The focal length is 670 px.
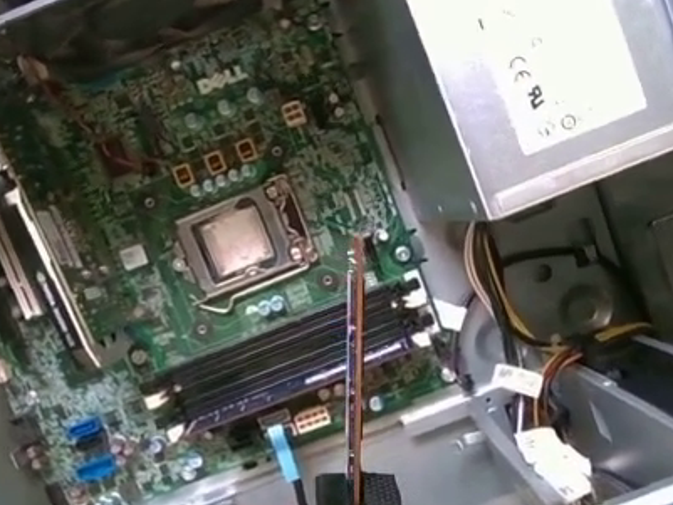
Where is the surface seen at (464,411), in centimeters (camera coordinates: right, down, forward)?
(7.3, 9.1, 37.8)

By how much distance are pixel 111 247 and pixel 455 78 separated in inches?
8.75

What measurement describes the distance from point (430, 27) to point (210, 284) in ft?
0.632

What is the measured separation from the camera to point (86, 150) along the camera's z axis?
1.178ft

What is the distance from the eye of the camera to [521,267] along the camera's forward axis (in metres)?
0.380

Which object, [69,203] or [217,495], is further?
[217,495]

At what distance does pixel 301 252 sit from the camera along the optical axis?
36.2 centimetres

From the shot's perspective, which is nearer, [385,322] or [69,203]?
[69,203]

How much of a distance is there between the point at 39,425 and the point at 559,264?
31.0cm

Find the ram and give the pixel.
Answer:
(354, 373)

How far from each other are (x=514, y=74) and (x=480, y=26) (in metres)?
0.019

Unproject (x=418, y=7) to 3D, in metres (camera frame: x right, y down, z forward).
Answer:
(0.026, -0.078, 0.220)

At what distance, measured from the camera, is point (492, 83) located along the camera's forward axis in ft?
0.727

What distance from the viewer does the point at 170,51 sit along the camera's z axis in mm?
359

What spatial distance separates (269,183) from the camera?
0.359m

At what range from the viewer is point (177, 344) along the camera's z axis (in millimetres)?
365

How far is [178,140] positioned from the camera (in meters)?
0.360

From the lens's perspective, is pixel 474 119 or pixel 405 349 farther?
pixel 405 349
